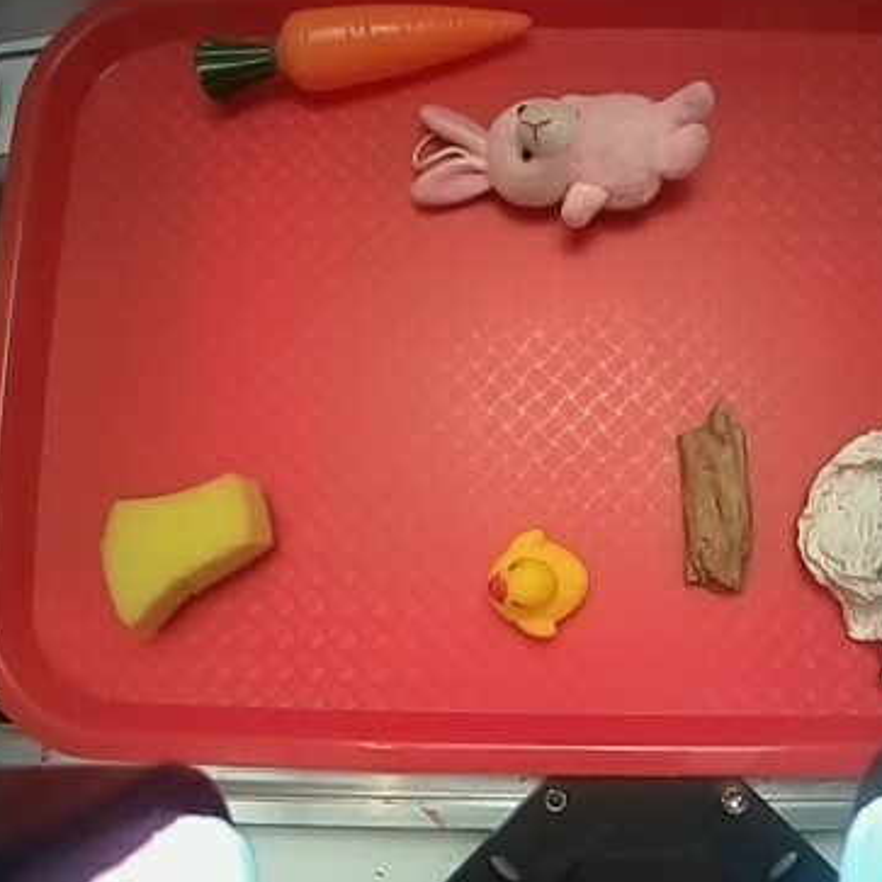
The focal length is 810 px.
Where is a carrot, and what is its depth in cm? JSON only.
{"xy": [375, 44], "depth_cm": 31.6}
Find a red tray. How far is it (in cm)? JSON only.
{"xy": [521, 735], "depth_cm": 29.1}
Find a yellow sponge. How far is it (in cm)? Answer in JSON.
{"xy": [183, 550], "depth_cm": 29.9}
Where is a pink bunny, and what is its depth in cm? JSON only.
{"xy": [572, 149], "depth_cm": 30.0}
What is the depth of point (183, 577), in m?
0.30
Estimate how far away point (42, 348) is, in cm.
32.2
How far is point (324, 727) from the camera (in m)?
0.30
